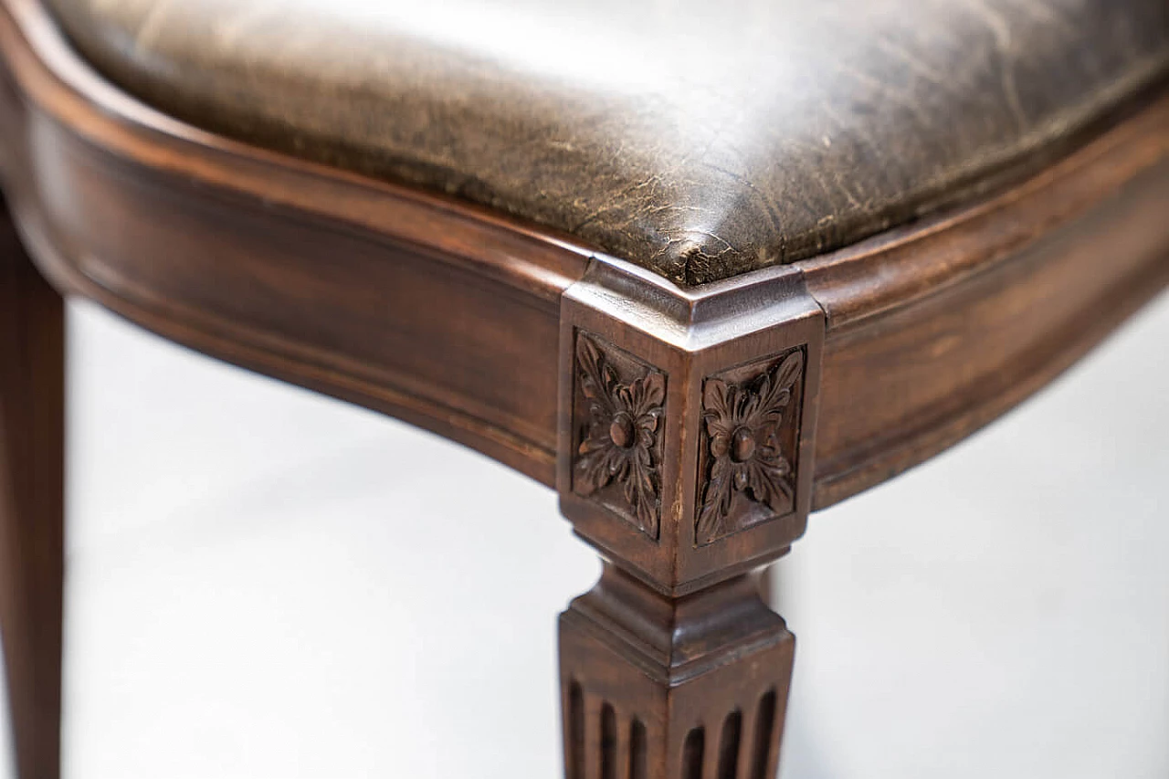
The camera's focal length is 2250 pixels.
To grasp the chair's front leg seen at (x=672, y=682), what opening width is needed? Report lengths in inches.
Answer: 1.8 inches.
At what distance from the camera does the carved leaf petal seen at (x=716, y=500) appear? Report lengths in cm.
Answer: 53.9 centimeters.
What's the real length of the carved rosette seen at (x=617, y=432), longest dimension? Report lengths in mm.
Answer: 46 millimeters.
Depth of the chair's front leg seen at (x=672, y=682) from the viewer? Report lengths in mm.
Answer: 551 millimeters.
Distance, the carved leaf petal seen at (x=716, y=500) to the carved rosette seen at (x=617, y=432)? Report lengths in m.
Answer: 0.029 meters.
